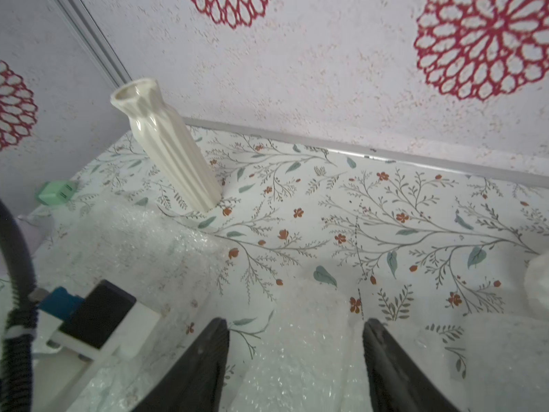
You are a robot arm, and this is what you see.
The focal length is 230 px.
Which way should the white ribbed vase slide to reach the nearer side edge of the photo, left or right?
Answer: left
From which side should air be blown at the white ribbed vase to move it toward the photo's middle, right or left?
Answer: left
